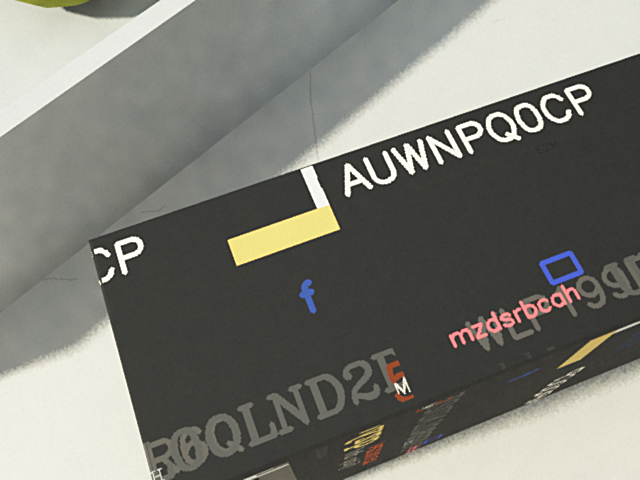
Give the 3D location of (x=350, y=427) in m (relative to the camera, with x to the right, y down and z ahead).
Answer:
(0.006, 0.039, 0.142)

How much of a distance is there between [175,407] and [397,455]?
101 mm

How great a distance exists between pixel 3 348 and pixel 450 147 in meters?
0.176

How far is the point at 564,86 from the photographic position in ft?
0.581

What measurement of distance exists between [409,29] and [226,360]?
20.5 centimetres

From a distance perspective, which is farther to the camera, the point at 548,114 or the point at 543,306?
the point at 548,114

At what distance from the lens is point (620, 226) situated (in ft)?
0.526

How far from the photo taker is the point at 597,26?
0.303 metres

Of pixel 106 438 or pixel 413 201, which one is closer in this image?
pixel 413 201

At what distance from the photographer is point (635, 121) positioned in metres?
0.172

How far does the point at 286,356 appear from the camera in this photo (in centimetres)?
14.9

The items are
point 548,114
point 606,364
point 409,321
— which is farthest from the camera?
point 606,364

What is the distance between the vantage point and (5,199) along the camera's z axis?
0.700 feet

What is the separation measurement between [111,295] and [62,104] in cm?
7.7

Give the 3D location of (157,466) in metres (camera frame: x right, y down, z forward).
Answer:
(-0.033, 0.046, 0.139)

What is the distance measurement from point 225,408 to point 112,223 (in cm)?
14.2

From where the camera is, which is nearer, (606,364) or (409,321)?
(409,321)

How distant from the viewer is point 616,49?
0.298m

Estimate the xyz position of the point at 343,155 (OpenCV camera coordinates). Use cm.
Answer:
(0.6, -2.1, 17.0)

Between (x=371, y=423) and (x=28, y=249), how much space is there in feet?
0.498

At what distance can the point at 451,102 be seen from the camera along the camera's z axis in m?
0.288

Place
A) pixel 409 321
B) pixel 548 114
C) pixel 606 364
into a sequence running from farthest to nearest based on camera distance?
1. pixel 606 364
2. pixel 548 114
3. pixel 409 321

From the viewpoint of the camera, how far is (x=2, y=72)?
29.4 cm
